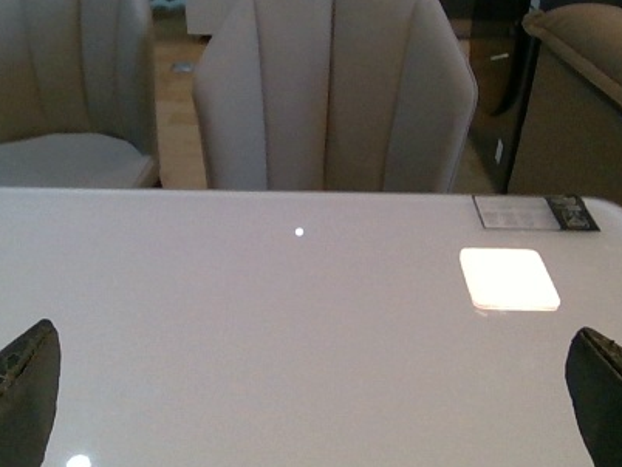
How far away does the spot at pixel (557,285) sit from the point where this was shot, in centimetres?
68.4 centimetres
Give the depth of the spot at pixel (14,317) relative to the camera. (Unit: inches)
23.9 inches
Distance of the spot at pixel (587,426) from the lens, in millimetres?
101 millimetres
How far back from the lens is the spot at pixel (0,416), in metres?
0.077 metres
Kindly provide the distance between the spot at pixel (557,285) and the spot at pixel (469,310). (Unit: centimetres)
11.3 centimetres
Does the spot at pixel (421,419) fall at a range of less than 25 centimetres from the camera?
No
